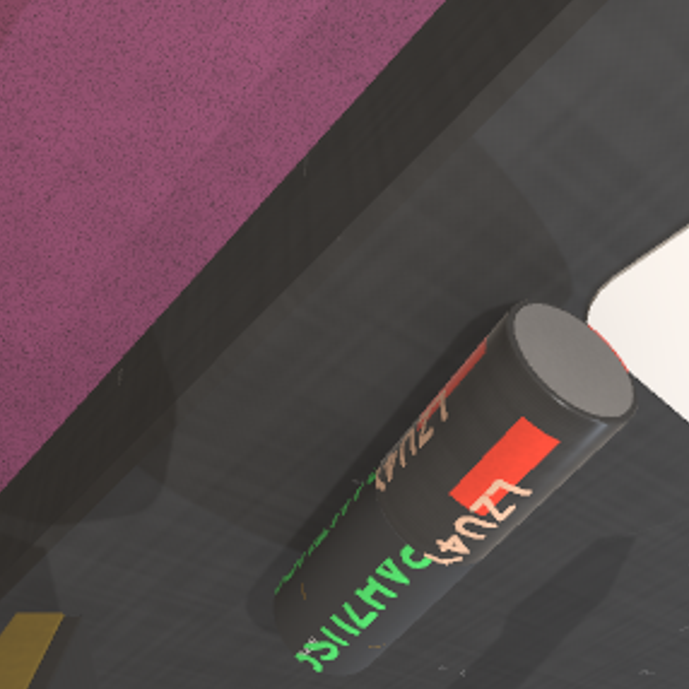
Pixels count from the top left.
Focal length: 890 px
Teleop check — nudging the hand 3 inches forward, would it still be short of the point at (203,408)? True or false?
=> false
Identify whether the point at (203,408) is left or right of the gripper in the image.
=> left
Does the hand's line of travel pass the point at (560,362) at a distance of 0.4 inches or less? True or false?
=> false
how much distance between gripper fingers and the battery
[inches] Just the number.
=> 1.0
